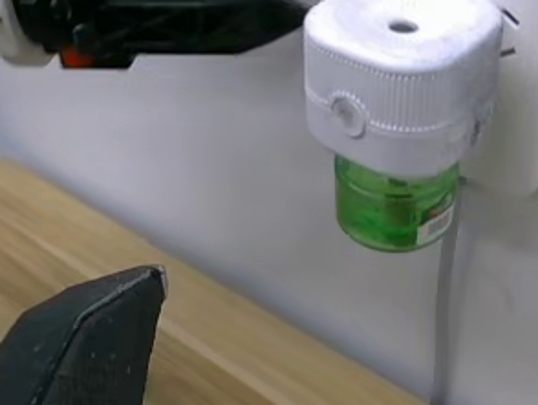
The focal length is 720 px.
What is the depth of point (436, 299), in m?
0.387
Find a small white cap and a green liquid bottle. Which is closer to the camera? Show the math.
Small white cap: at (401, 46), depth ≈ 20.2 cm
Green liquid bottle: at (394, 215), depth ≈ 23.6 cm
Compare the depths: 20.2 < 23.6
Closer to the camera: small white cap
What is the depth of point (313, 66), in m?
0.213
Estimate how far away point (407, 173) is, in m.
0.218
